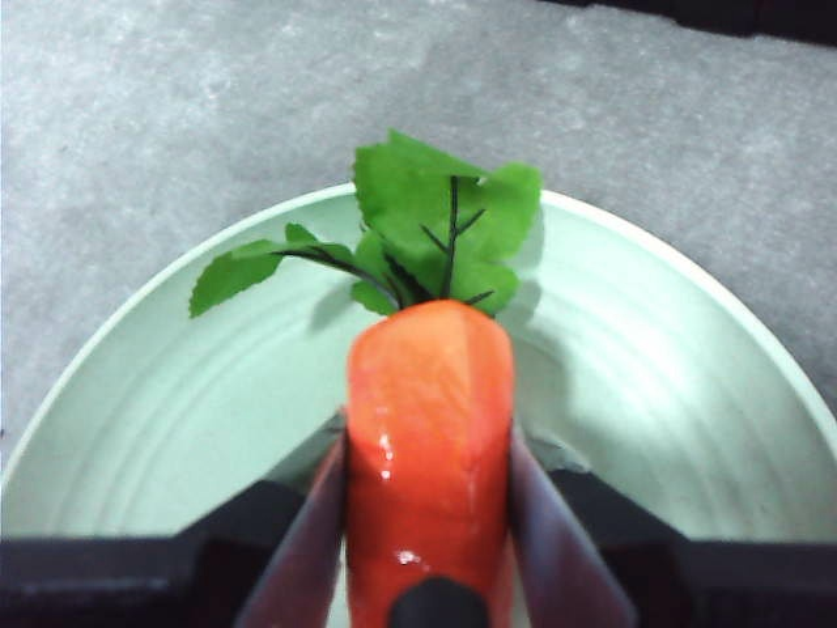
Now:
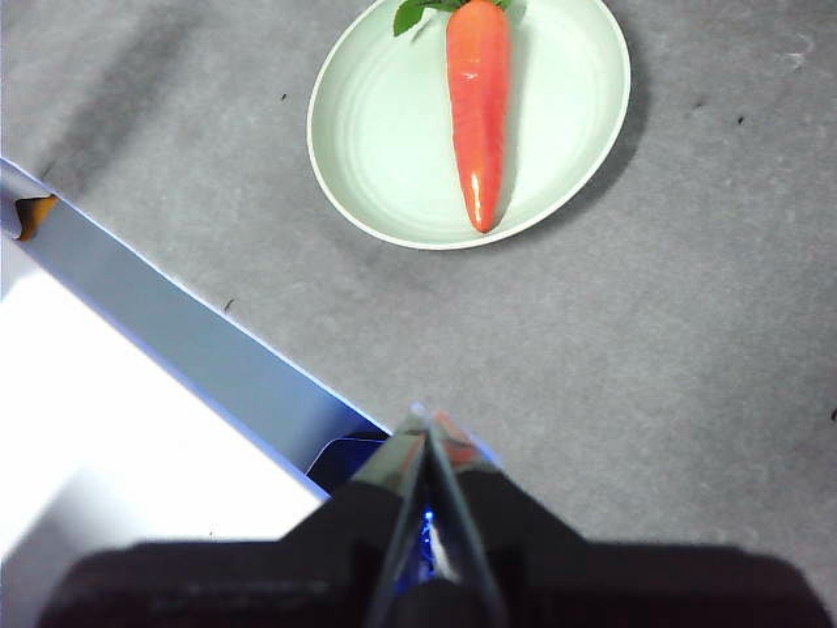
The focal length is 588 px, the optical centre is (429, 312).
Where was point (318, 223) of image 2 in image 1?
out of view
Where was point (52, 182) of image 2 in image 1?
out of view
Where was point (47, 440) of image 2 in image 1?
out of view
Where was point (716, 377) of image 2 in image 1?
out of view
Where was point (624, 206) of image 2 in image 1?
out of view
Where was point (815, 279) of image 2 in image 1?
out of view
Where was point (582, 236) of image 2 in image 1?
out of view
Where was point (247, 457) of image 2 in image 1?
out of view
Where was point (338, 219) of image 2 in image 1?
out of view
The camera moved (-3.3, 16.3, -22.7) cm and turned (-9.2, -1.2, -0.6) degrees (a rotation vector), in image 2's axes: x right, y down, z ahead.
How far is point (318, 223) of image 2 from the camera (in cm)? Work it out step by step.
Same point in image 1: out of view, so can't triangulate
Depth: about 39.2 cm
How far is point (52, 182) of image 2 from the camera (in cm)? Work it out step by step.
Same point in image 1: out of view, so can't triangulate
Depth: about 47.0 cm
